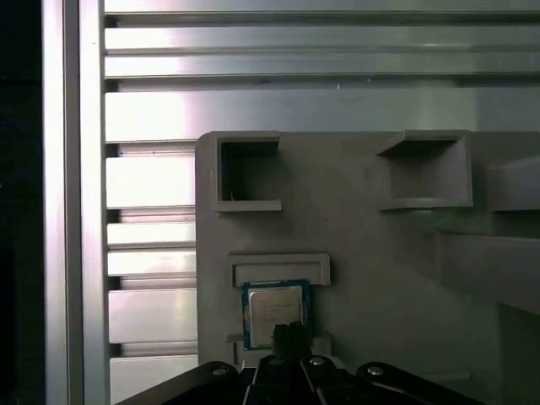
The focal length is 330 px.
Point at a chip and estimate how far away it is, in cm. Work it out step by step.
Pixel: (271, 303)
Endpoints: (243, 316), (309, 313)
Apparent span = sqrt((309 - 243)^2 + (316 - 313)^2) = 66 px
Physical span: about 3.6 cm
Distance = focal length * physical span / apparent span = 330 * 3.6 / 66 = 18.0 cm
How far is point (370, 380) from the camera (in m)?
0.100
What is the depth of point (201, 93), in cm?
20.3
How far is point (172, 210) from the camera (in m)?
0.202
